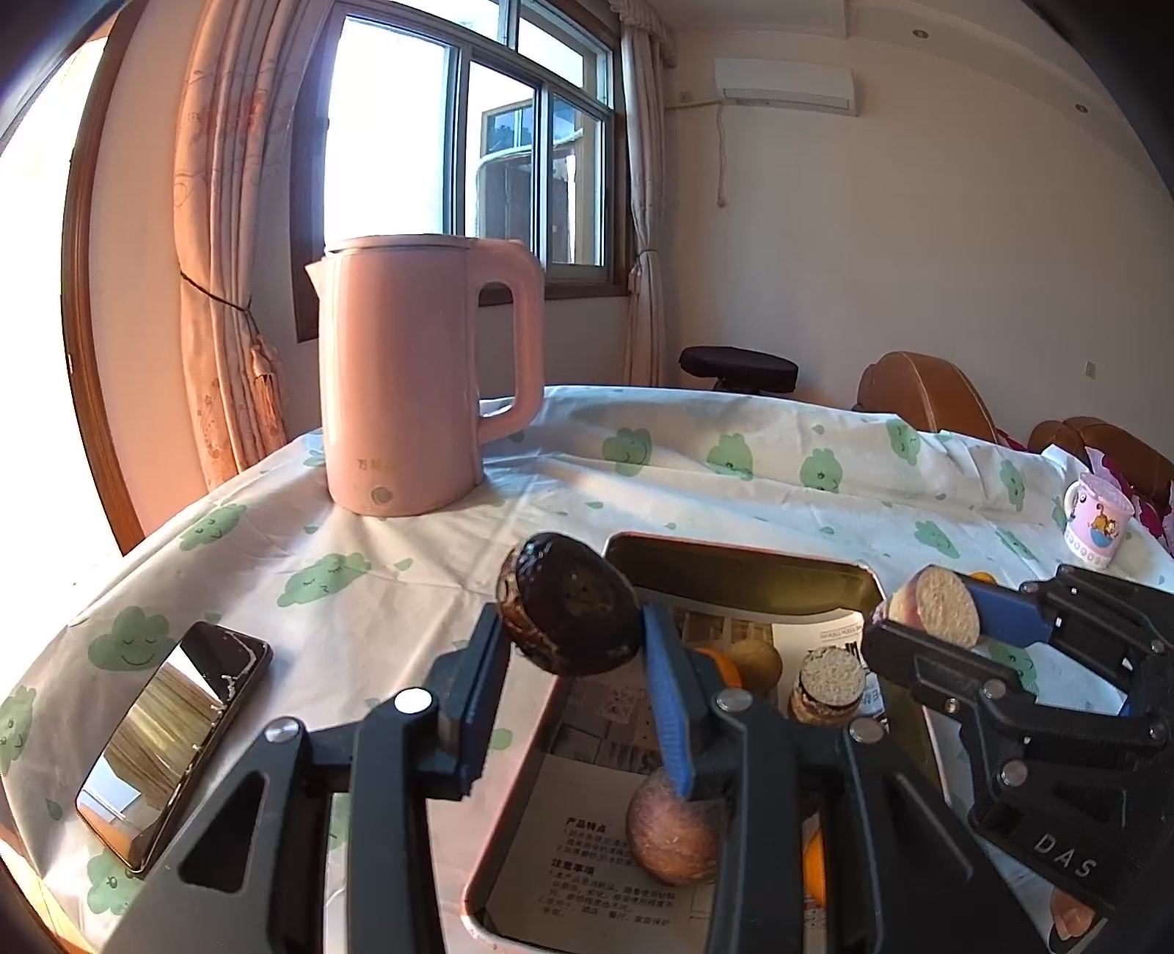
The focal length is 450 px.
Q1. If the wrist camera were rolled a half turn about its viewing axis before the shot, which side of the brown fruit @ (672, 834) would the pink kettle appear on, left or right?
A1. right

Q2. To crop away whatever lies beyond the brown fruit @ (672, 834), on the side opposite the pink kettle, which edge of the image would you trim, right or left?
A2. right

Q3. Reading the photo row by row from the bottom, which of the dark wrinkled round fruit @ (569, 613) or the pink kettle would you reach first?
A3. the dark wrinkled round fruit

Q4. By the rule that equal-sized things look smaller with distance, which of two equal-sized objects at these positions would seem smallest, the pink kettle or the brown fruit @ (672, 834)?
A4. the pink kettle

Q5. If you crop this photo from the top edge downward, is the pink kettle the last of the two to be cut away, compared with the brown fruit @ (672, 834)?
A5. no

